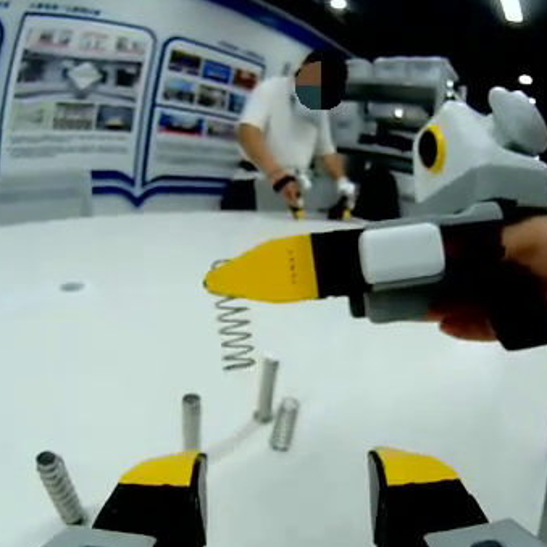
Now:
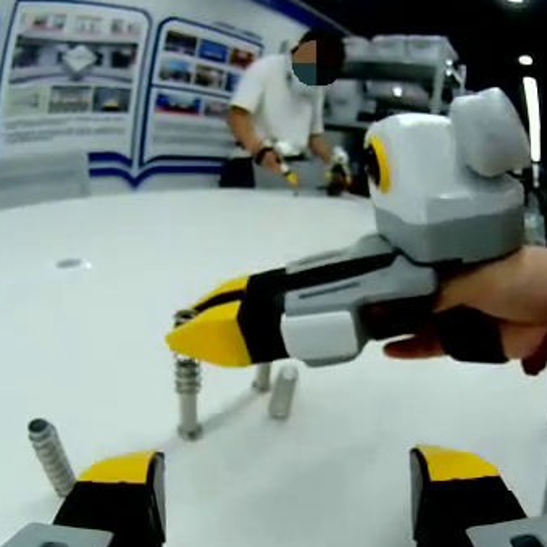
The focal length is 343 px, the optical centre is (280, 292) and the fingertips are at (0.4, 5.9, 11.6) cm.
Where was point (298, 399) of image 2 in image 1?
[299, 431]
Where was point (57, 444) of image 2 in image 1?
[64, 476]
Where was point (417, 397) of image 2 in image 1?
[415, 426]
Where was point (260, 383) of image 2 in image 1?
[262, 413]
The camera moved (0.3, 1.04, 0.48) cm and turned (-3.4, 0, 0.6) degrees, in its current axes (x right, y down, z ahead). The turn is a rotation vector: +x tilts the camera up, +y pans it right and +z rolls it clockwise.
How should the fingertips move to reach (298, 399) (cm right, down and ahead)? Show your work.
In image 1: (299, 431)
Lens distortion: small
With the camera's turn undone = (299, 431) rotated by (3.4, 0, -0.6) degrees = (300, 408)
Disparity in y = 408 - 399 = 9 px, too small to triangulate
Depth by eye: about 26.0 cm
Right of the camera: about 1.4 cm
Down from the camera: about 8.4 cm
From the fingertips = (right, down, depth) - fingertips = (1.4, 8.4, 26.0) - (0.4, 5.9, 11.6) = (1.0, 2.5, 14.4) cm
If I closed now, would that point be between the fingertips? no
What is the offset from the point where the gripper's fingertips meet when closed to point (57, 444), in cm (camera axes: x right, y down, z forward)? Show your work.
In image 1: (64, 476)
Lens distortion: too large to triangulate
Depth by eye: about 13.0 cm
Right of the camera: about -11.0 cm
Down from the camera: about 7.5 cm
From the fingertips = (right, down, depth) - fingertips = (-11.0, 7.5, 13.0) - (0.4, 5.9, 11.6) = (-11.4, 1.6, 1.4) cm
If I closed now, would that point be between the fingertips? no
